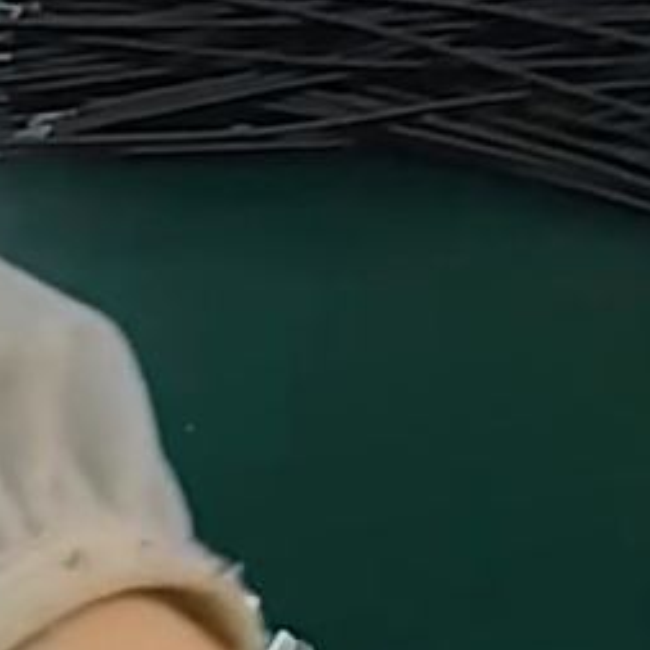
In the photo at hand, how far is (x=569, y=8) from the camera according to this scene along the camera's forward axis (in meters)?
0.494

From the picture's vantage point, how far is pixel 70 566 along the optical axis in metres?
0.153

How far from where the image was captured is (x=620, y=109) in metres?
0.485

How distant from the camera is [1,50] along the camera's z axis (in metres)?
0.522

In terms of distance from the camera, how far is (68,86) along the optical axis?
52.0 centimetres

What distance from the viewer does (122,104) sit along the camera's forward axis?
512mm

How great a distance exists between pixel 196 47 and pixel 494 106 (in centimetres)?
10.6

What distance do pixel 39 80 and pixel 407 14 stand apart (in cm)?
13.1

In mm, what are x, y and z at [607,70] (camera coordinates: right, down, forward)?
(91, -82, 487)

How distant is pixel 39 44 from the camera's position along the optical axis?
0.520 metres

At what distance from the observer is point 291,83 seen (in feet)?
1.643

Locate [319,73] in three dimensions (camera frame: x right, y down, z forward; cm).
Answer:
(-0.2, -8.4, 50.0)

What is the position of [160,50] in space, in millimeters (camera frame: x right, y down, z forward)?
(-57, -95, 513)

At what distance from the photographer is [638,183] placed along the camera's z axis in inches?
18.11
